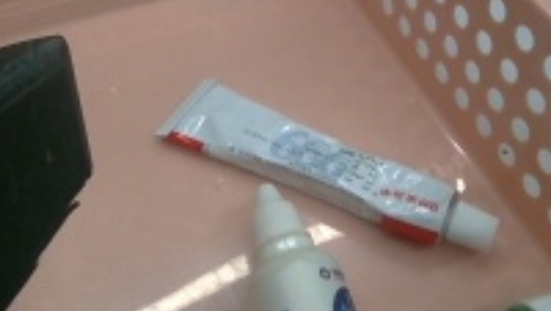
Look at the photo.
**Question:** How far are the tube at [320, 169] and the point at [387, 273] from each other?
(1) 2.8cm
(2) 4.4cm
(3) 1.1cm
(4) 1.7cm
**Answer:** 2

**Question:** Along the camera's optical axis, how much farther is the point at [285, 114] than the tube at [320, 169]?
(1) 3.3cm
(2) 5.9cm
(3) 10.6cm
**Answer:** 1

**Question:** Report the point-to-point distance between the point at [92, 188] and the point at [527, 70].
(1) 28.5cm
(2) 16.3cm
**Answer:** 2

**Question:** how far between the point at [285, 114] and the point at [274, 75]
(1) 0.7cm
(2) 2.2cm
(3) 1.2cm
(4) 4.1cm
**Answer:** 2

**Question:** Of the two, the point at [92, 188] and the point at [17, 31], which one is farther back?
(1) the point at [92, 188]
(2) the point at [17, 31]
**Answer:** 2

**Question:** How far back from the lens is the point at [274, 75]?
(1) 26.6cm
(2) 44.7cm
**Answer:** 1

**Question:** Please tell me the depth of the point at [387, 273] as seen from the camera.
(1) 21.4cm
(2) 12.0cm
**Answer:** 1

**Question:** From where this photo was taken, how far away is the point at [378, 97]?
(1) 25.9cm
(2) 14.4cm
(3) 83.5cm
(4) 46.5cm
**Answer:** 1

